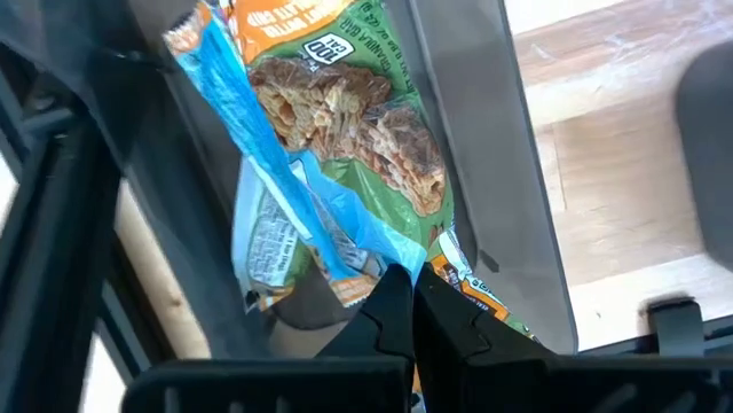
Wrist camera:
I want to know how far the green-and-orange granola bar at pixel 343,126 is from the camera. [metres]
0.112 m
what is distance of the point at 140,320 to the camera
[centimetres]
22.7 cm
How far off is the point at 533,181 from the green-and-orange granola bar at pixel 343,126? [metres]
0.139 m
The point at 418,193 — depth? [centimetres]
10.7 cm
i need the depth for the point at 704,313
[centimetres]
22.6 cm
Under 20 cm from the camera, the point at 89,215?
yes
